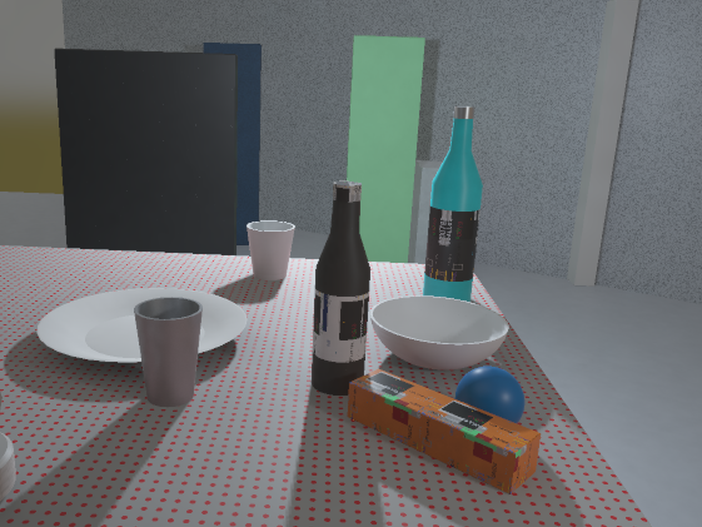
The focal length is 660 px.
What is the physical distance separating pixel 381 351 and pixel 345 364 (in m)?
0.14

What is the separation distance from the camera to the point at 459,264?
1028 millimetres

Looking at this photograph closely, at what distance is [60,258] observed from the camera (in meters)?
1.18

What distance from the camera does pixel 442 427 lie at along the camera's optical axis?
2.008ft

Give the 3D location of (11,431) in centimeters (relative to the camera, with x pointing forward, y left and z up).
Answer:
(61.6, 32.6, -16.1)

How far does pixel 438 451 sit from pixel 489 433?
2.08 inches

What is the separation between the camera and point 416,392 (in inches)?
26.16

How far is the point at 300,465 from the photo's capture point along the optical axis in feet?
1.96

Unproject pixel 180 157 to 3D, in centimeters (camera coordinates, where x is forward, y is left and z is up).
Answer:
(231.0, 60.4, 37.9)

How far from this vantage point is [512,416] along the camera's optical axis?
646 millimetres

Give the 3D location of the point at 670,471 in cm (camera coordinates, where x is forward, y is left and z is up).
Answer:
(190.3, -87.4, -57.0)

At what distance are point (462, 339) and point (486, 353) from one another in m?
0.10

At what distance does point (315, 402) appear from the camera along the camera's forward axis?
0.71 metres

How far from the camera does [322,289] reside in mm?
708

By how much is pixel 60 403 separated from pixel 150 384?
97 mm

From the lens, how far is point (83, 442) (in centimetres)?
60.7
